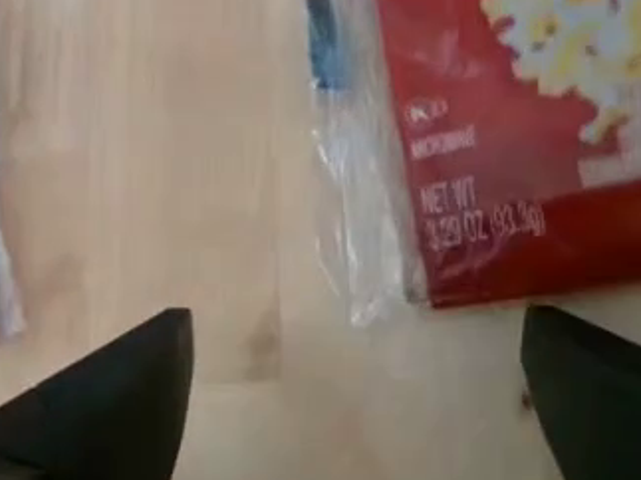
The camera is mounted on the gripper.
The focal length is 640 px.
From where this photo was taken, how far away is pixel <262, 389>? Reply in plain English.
The distance from the camera to pixel <262, 389> comes out to 126 mm.
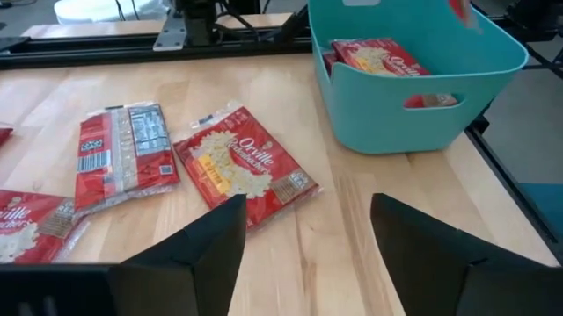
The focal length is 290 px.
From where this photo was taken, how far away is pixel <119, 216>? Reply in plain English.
The distance from the camera to pixel <119, 216> comes out to 289 mm.
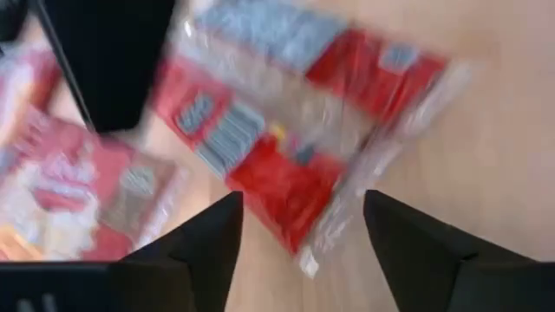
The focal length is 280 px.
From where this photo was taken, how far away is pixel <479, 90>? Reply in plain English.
The distance from the camera to pixel <479, 90> comes out to 109 mm.
